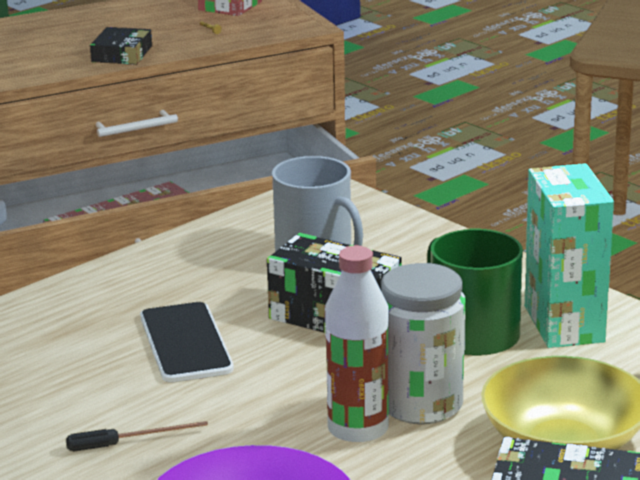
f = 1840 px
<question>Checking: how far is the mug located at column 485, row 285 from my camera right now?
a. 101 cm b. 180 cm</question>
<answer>b</answer>
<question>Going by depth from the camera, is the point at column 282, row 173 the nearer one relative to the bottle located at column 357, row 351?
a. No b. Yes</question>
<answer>a</answer>
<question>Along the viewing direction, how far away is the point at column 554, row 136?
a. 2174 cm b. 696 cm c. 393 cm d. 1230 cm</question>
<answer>c</answer>
